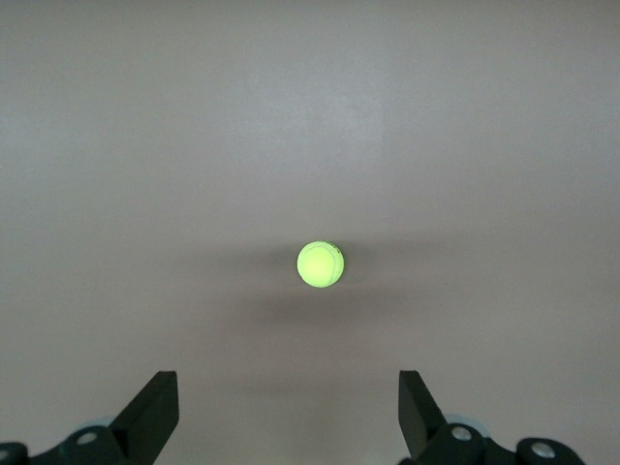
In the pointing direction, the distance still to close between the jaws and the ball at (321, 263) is 32.2 centimeters.
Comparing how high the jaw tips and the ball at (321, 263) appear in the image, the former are lower.
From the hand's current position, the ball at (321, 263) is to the right.
